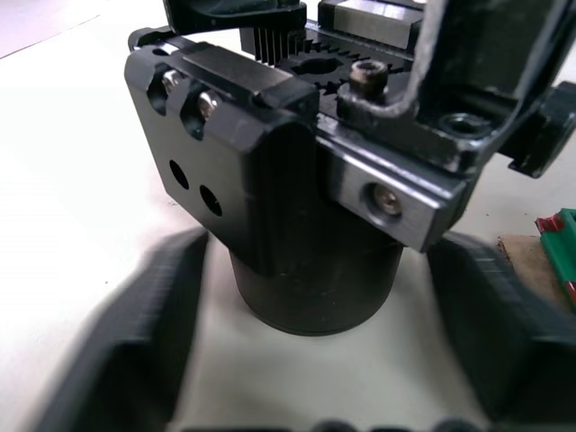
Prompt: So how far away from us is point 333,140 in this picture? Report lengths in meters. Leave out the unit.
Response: 0.05

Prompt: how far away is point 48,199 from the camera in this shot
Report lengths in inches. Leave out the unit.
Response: 5

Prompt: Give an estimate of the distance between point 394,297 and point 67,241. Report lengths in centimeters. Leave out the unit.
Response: 10

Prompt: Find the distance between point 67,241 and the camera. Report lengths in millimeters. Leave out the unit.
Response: 111

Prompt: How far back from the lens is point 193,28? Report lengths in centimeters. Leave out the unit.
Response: 7

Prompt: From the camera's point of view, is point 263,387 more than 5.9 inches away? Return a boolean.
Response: False

